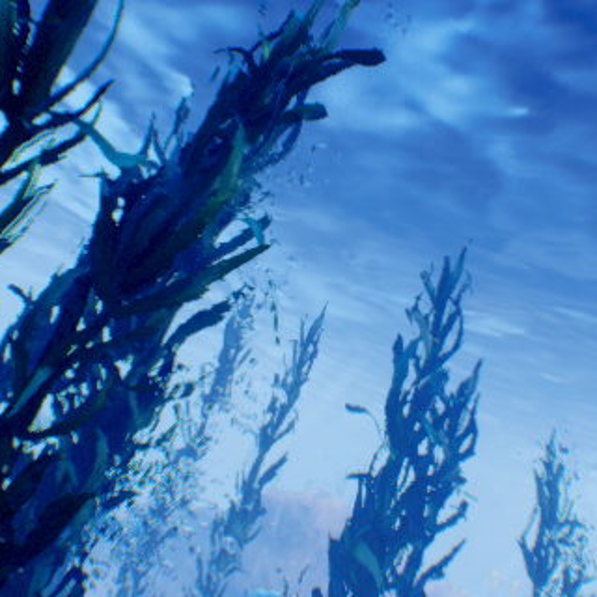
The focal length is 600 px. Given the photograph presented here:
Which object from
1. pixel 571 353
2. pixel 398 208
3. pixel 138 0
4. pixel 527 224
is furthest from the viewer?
pixel 571 353

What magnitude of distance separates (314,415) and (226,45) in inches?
2419

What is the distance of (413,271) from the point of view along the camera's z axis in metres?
18.7

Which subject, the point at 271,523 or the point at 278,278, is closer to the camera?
the point at 271,523

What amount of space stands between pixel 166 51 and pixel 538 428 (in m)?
29.3

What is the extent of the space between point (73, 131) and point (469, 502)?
162ft

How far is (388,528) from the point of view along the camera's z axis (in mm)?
7504

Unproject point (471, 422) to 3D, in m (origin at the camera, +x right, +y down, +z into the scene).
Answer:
(2.26, 1.58, 7.74)

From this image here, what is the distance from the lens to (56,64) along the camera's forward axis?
2.46 meters

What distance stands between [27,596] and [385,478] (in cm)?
400

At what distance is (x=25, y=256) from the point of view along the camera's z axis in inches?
1647

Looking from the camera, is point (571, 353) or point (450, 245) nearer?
point (450, 245)

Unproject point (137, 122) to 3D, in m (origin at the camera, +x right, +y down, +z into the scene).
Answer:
(-4.31, -4.82, 16.18)

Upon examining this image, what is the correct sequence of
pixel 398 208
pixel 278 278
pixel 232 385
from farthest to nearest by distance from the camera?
1. pixel 232 385
2. pixel 278 278
3. pixel 398 208

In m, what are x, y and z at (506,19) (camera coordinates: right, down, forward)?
(3.08, -4.14, 8.31)

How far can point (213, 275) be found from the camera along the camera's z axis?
3150 millimetres

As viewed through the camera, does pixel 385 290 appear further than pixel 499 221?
Yes

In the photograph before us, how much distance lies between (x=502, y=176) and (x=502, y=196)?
83cm

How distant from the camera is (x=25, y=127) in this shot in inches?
89.5

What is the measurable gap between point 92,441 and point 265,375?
163 feet

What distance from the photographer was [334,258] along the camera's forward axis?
66.4ft

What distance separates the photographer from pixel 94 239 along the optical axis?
3.12m

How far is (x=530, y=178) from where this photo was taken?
11.7m
